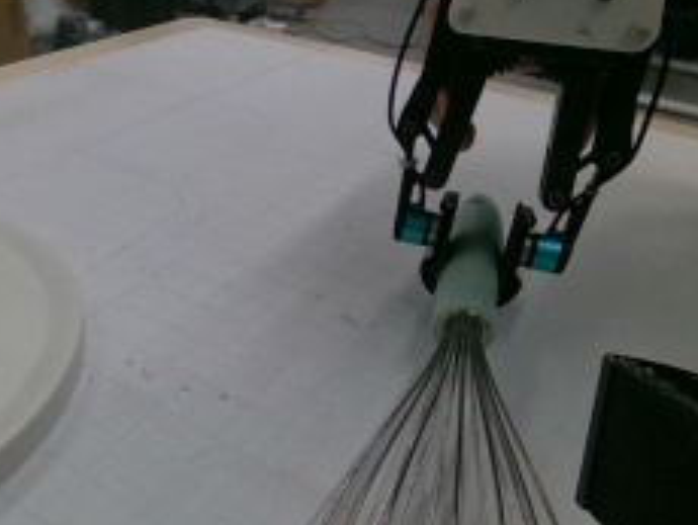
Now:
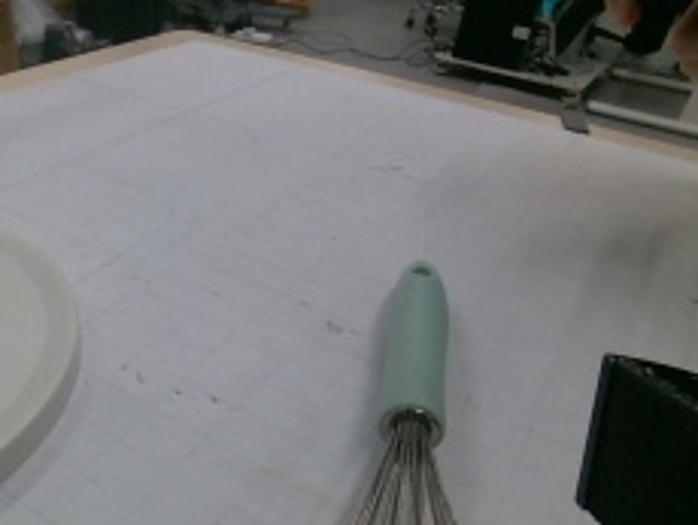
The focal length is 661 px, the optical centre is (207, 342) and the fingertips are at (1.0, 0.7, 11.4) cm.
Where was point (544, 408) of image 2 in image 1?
[572, 405]
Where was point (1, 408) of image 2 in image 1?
[1, 406]
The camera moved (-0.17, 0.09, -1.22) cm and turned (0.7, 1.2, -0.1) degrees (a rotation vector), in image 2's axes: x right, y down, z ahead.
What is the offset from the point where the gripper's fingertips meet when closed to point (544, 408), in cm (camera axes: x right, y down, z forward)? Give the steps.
Match in image 1: (572, 405)
Lens distortion: small, but the shift is too small to rely on once the turn is undone
Depth by eye ~ 26.1 cm
Right of the camera = (x - centre x) * depth / focal length = (544 - 207) * 26.1 / 661 = 13.3 cm
Down from the camera = (y - centre y) * depth / focal length = (408 - 342) * 26.1 / 661 = 2.6 cm
Offset = (right, down, depth) - fingertips = (13.3, 2.6, 26.1) - (1.0, 0.7, 11.4) = (12.3, 1.9, 14.7) cm
Is that point where the fingertips would close? no
